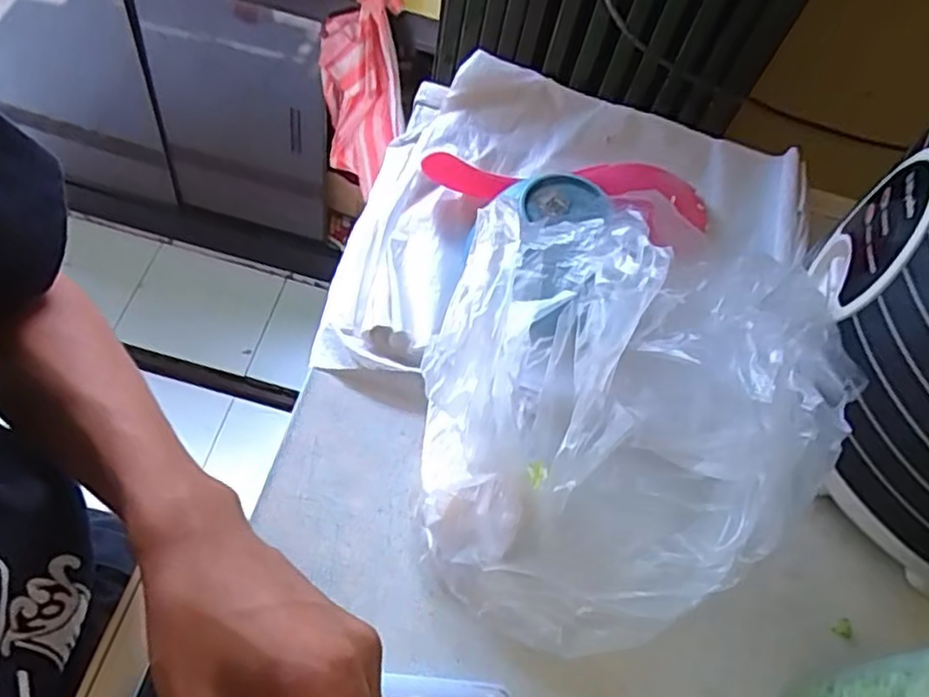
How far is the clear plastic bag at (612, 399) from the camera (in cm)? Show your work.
Endpoints: (627, 209), (627, 647)
Physical size ~ 20.6 cm
Size in the image = 647 - 209 = 438 px
Focal length ~ 680 px
Distance = focal length * physical size / size in the image = 680 * 20.6 / 438 = 32.0 cm
